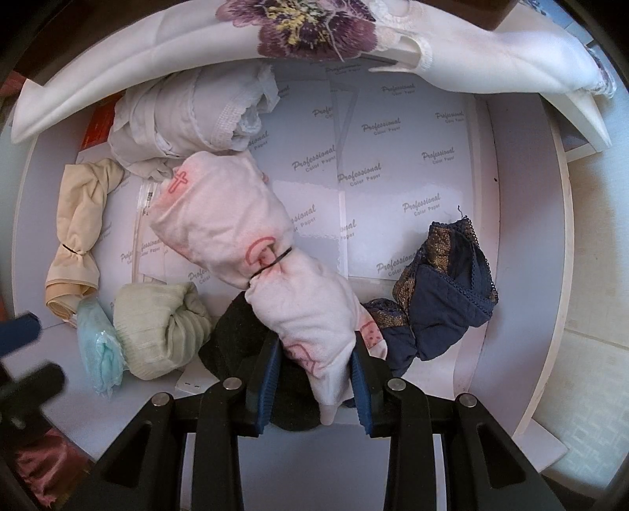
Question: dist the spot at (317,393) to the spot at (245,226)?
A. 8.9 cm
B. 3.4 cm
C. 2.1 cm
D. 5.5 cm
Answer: A

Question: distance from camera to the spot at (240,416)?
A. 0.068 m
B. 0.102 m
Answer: A

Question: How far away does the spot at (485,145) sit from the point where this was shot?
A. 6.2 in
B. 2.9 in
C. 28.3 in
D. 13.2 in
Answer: A

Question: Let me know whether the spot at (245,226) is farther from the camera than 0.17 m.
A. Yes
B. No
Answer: B

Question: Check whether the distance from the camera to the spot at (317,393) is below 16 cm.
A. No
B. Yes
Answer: B

